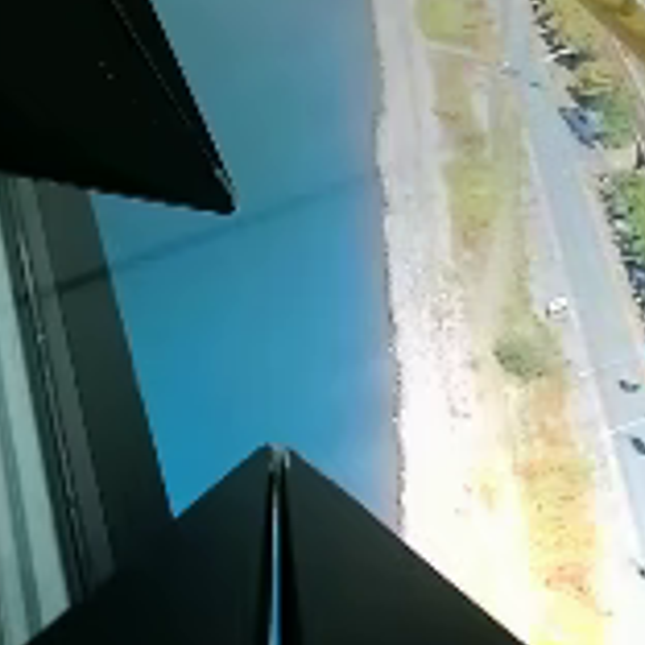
**Question:** I need to know if pixel column 212, row 109 is closer than 30 cm to the camera.
**Answer:** no

**Question:** For my depth test, please say which of pixel column 246, row 217 and pixel column 477, row 576 is the farther object.
**Answer:** pixel column 246, row 217

**Question:** What distance separates pixel column 341, row 448 from the camera, in cm? Round it.
**Answer:** 51 cm

**Question:** How far off is pixel column 597, row 283 from whoever took this picture, in cm? Round it.
**Answer:** 55 cm

